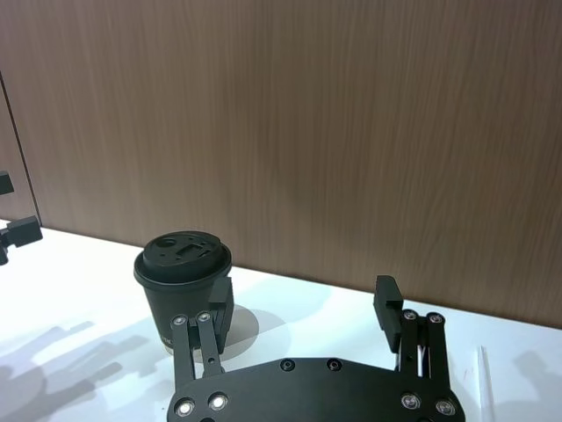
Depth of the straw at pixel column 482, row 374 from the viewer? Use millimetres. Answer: 323 millimetres.
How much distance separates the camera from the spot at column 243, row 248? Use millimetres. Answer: 487 millimetres.
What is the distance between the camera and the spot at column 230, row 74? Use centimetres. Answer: 40.0 centimetres.
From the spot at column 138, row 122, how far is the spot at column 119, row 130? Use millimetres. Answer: 37 millimetres.
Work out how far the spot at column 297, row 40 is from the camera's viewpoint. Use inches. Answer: 14.3 inches.
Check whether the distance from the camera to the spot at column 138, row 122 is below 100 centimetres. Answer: Yes.
